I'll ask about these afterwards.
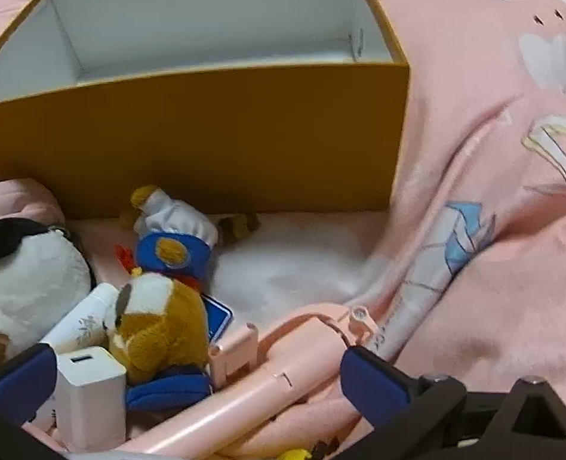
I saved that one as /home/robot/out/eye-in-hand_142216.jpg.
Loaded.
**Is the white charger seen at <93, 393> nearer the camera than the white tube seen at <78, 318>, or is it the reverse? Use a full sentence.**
Of the white charger seen at <93, 393> and the white tube seen at <78, 318>, nearest the camera position is the white charger.

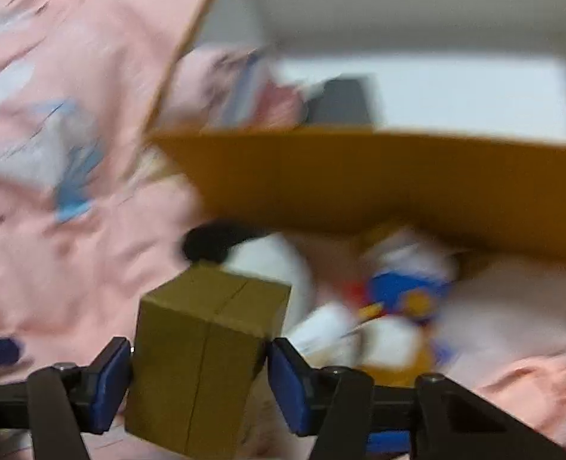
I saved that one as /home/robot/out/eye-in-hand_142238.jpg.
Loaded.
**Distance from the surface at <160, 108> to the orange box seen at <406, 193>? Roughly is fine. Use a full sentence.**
The orange box seen at <406, 193> and the surface at <160, 108> are 16 cm apart.

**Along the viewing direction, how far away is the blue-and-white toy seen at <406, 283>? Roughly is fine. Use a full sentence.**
The blue-and-white toy seen at <406, 283> sits 24 cm from the camera.

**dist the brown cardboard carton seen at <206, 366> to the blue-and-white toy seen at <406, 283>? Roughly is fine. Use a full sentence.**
The estimated distance from the blue-and-white toy seen at <406, 283> to the brown cardboard carton seen at <206, 366> is 15 cm.

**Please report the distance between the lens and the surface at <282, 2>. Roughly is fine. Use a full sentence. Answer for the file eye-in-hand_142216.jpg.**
The camera depth at the surface at <282, 2> is 39 cm.

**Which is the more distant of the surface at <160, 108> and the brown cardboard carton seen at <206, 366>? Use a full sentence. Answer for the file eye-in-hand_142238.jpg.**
When the surface at <160, 108> and the brown cardboard carton seen at <206, 366> are compared by camera distance, the farther is the surface at <160, 108>.

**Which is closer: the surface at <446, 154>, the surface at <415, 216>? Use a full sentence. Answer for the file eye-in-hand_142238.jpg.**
Checking the surface at <446, 154> against the surface at <415, 216>, the one with less depth is the surface at <446, 154>.

